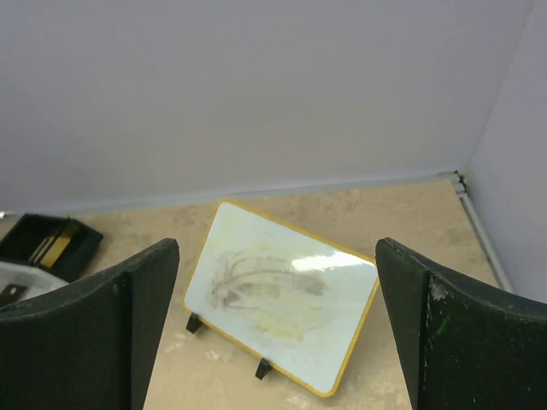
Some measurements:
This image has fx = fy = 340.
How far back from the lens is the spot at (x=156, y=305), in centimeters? 12.4
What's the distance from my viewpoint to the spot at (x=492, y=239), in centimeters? 62.4
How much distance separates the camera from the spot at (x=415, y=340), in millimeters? 108
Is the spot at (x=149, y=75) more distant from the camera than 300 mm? Yes.
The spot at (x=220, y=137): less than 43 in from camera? Yes.
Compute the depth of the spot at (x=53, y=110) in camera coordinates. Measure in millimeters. 628
